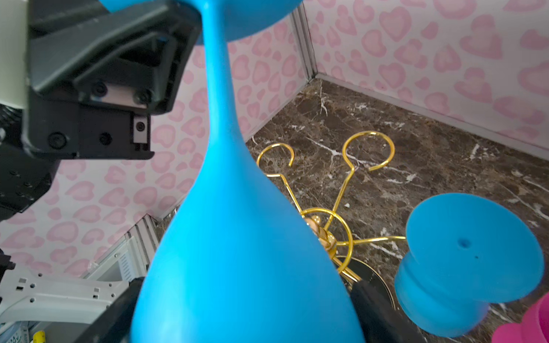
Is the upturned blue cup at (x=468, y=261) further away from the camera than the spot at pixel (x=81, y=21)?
Yes
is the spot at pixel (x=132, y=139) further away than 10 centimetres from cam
Yes
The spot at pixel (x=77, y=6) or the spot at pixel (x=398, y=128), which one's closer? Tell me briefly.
The spot at pixel (x=77, y=6) sits closer.
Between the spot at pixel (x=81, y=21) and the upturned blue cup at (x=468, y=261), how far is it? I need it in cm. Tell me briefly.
About 26.9 centimetres.
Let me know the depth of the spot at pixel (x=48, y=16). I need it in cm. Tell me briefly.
I'd estimate 8.7 centimetres.
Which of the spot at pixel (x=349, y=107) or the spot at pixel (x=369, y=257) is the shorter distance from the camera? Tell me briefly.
The spot at pixel (x=369, y=257).
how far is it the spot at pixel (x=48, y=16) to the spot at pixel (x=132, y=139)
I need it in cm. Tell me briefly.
They're about 7.0 centimetres apart.
